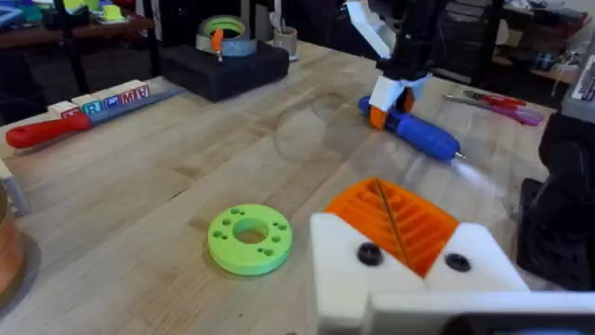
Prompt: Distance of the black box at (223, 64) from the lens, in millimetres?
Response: around 645 mm

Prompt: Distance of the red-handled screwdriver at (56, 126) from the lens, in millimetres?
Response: around 483 mm

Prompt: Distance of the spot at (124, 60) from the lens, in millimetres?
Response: around 2789 mm

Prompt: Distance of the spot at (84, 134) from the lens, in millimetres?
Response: around 516 mm

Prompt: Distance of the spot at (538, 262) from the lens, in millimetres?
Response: around 377 mm

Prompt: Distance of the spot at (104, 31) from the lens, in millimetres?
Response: around 1306 mm

